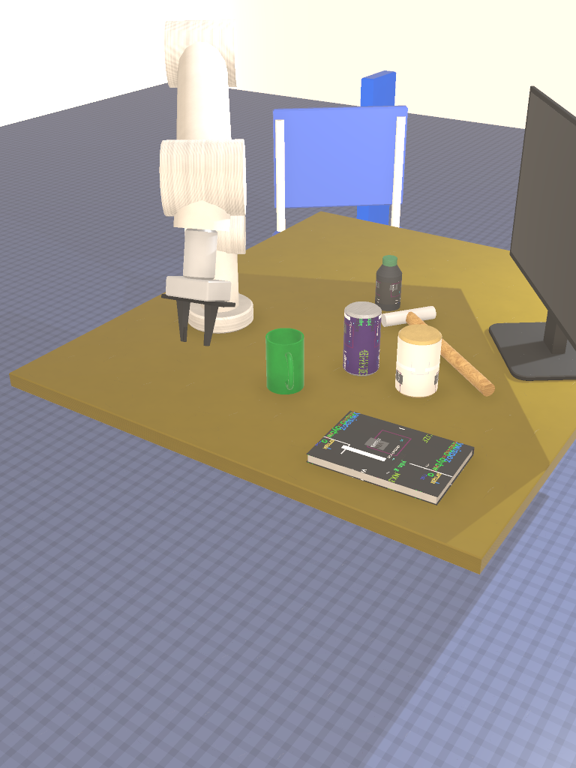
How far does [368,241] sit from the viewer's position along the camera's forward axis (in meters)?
2.202

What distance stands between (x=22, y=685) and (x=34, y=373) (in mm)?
705

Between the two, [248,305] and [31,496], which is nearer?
[248,305]

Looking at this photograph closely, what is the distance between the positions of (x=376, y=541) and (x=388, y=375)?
777 mm

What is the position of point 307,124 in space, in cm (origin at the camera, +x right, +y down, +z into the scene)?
(5.9, -80.8, 276.3)

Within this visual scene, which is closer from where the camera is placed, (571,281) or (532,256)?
(571,281)

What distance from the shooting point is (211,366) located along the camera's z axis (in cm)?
164.6

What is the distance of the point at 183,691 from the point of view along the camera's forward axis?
6.079ft

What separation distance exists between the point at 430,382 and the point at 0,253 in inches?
118.14

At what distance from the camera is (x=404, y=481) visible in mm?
1304

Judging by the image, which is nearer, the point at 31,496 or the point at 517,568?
the point at 517,568

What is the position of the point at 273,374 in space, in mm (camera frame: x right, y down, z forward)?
(-25, -16, 1542)

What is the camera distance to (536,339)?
5.606ft

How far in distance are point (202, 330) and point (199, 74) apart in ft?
1.832

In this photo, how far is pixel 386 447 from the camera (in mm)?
1381

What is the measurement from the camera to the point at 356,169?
9.339 ft

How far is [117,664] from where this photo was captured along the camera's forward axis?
1919mm
